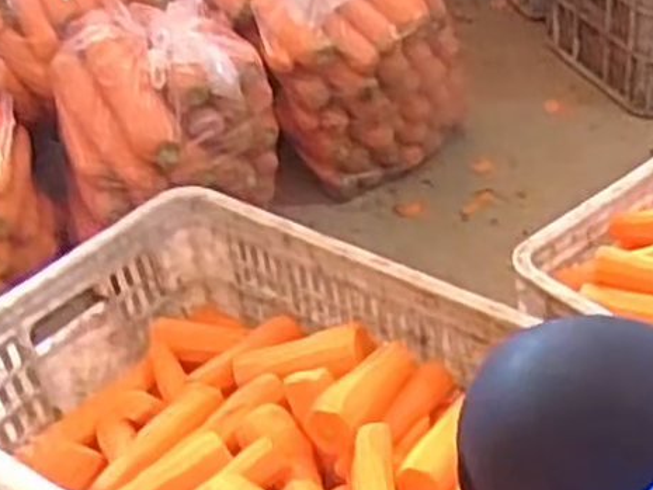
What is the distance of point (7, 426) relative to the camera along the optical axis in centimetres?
98.4

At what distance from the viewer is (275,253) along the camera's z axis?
3.366 feet

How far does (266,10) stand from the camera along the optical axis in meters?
1.468

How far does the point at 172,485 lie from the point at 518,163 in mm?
872

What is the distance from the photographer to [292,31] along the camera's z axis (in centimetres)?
142.1

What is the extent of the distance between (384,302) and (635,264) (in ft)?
0.742

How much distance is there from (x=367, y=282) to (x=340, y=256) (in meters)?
0.034

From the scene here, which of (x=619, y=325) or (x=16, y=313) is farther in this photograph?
(x=16, y=313)

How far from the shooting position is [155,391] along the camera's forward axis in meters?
1.007

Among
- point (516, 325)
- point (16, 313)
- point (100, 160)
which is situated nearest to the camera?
point (516, 325)

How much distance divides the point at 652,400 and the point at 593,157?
115.6 cm

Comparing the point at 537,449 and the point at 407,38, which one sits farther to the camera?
the point at 407,38

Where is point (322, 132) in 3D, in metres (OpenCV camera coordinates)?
(-0.002, -0.150, 1.441)

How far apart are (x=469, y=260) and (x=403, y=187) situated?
0.190 metres

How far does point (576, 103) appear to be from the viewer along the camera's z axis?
1.698 m

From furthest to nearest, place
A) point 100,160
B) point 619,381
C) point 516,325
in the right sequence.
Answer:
point 100,160 → point 516,325 → point 619,381

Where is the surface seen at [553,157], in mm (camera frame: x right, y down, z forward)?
(346, -131, 1565)

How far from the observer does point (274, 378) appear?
93.5cm

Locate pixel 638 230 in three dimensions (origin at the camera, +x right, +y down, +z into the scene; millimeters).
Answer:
(289, -13, 942)

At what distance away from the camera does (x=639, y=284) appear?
33.69 inches

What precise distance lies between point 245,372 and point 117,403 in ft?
0.399

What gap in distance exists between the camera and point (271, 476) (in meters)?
0.837
